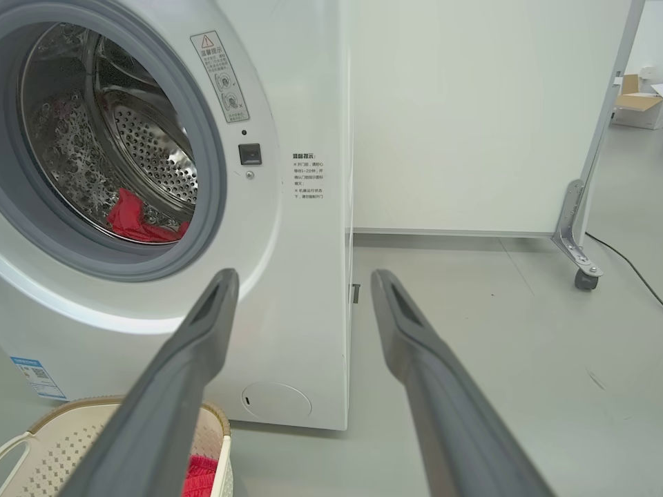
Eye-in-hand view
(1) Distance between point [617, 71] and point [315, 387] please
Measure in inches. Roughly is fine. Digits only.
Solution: 34
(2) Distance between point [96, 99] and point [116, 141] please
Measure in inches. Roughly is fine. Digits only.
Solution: 3
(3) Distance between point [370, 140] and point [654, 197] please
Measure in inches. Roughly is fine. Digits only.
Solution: 45
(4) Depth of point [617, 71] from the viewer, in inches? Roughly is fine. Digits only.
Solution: 29
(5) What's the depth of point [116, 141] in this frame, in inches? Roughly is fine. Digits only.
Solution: 24
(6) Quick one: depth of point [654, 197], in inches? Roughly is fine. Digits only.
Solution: 51
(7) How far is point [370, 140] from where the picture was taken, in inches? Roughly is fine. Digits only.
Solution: 33
